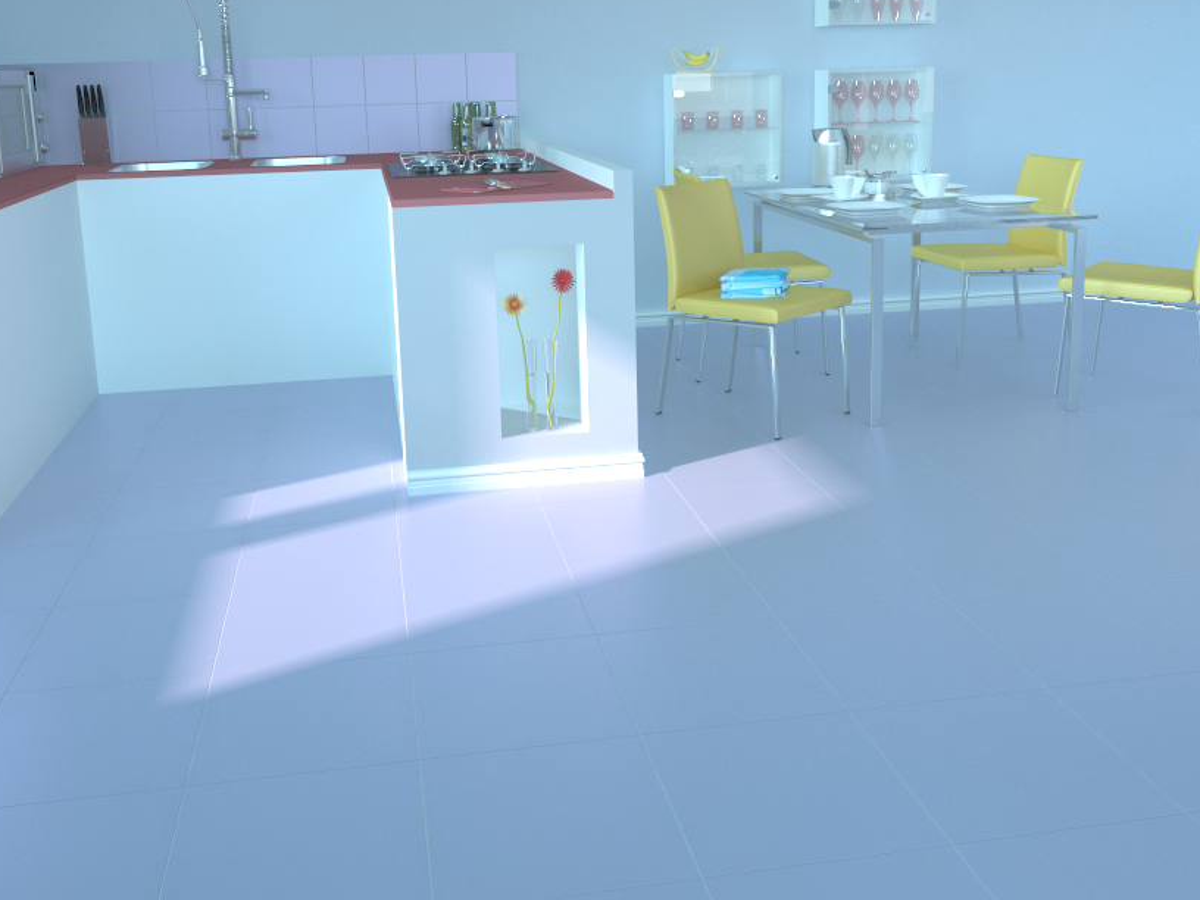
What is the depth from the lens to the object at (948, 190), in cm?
463.5
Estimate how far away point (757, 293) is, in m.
3.915
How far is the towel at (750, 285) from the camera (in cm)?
392.4
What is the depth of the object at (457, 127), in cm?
492.1
